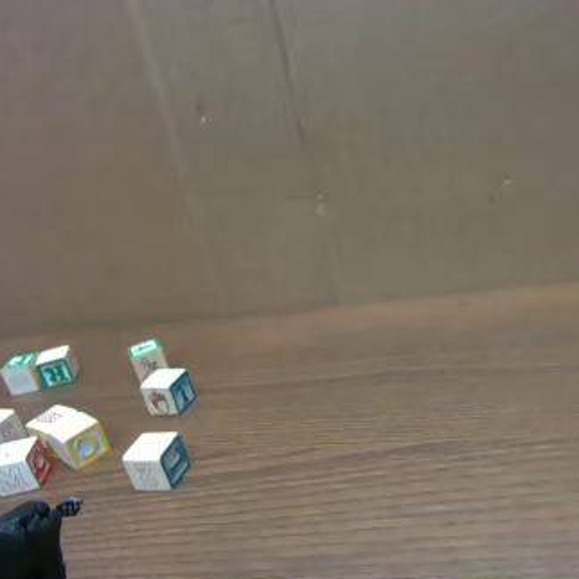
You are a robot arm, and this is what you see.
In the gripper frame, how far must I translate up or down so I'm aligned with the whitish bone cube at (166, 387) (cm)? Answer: 18.4 cm down.
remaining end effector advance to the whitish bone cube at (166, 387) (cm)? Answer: 35.1 cm.
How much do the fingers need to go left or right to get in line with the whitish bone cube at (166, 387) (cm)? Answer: 17.2 cm to the left.
